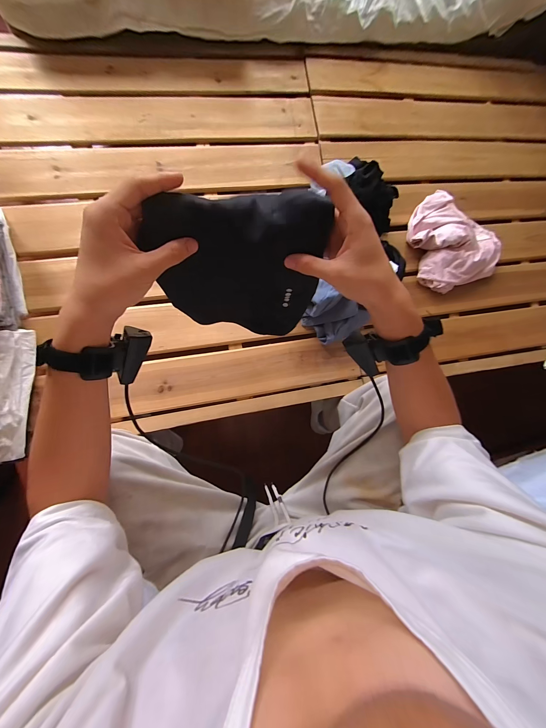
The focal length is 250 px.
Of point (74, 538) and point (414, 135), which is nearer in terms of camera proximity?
point (74, 538)

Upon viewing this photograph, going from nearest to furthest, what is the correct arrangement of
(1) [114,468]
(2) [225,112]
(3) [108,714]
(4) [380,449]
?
(3) [108,714] < (1) [114,468] < (4) [380,449] < (2) [225,112]

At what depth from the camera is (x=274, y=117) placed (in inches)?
27.17

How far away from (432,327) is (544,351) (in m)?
0.877

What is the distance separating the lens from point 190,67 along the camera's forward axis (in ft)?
2.210

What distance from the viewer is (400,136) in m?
0.748

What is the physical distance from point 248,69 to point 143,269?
84.6 cm

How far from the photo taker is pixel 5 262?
53.1cm

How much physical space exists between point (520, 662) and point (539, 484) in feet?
3.897

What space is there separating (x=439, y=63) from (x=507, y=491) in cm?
136.3

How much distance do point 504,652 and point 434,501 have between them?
0.465ft

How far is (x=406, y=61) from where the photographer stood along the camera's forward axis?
81.0 cm

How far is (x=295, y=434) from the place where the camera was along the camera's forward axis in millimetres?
1026

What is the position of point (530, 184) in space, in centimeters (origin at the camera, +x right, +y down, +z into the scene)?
(87.5, -61.1, 85.9)

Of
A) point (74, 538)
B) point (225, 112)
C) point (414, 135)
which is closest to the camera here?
point (74, 538)

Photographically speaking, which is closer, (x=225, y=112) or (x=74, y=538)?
(x=74, y=538)

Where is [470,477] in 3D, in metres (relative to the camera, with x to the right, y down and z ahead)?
(0.209, 0.121, 0.267)

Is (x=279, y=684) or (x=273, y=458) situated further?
(x=273, y=458)

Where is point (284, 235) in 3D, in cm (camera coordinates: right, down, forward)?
(1.3, -14.2, 27.8)

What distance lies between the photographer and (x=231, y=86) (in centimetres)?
68.4

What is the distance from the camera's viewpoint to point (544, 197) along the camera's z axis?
2.889 feet

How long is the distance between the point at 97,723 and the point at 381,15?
138.6 cm

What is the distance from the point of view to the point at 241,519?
0.505 meters
